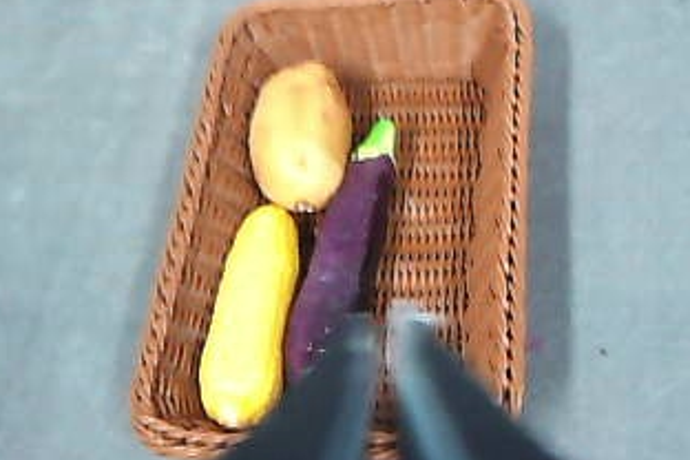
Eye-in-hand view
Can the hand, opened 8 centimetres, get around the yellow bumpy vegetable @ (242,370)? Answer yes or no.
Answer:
yes
